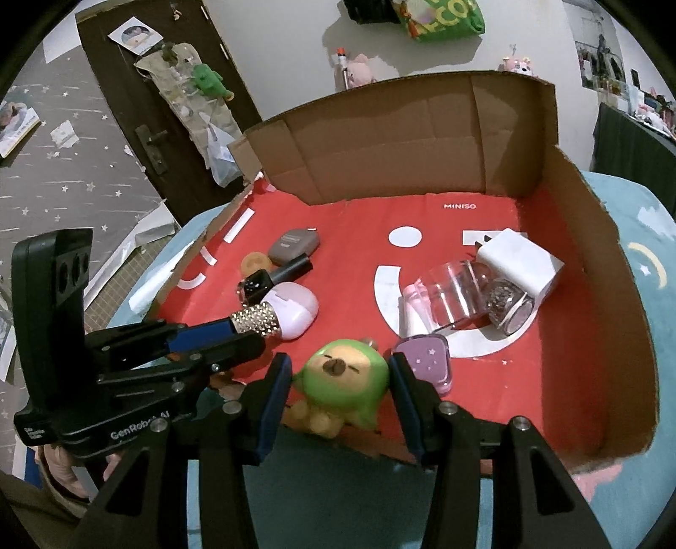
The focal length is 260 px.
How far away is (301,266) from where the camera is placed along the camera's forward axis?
0.244 metres

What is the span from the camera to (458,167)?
23.2 centimetres

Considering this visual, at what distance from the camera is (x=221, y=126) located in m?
1.007

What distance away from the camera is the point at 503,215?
0.215 m

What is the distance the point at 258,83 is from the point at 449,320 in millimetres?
1625

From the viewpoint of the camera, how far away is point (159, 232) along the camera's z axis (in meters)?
0.850

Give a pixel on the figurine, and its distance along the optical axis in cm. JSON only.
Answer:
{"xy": [344, 382], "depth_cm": 10.1}

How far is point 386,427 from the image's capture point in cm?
13.2

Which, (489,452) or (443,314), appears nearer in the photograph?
(489,452)

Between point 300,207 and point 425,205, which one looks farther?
point 300,207

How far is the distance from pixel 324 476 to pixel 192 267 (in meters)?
0.238

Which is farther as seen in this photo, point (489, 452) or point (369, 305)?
point (369, 305)

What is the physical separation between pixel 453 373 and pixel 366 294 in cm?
9.4

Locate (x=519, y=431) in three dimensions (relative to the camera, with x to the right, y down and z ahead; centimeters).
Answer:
(5.6, 4.3, 5.8)

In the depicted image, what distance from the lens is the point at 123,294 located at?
74.1 centimetres

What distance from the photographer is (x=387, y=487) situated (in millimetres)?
114

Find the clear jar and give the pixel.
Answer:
(454, 292)

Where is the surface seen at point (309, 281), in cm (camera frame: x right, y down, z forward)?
(-2.8, -1.1, 24.3)

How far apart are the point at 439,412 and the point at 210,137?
52.55 inches
